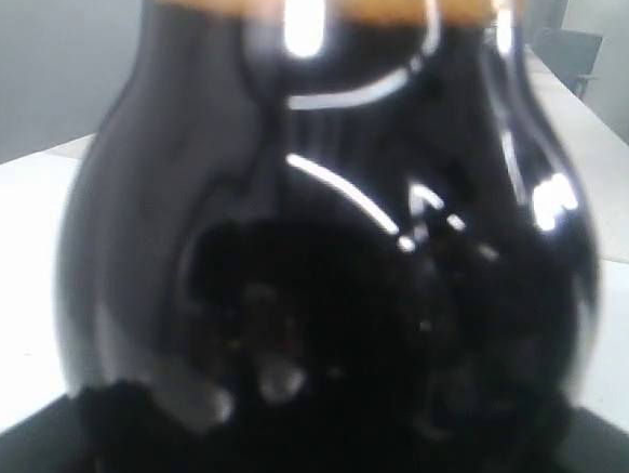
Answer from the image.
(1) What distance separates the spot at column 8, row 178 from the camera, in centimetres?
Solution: 47.9 centimetres
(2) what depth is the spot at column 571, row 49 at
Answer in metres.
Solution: 2.353 metres
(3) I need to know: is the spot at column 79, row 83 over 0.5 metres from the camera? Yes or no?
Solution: yes
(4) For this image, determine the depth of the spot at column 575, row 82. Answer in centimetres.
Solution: 237.7 centimetres
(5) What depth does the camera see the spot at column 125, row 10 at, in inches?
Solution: 42.6 inches
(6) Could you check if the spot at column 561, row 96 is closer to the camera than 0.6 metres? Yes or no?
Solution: no
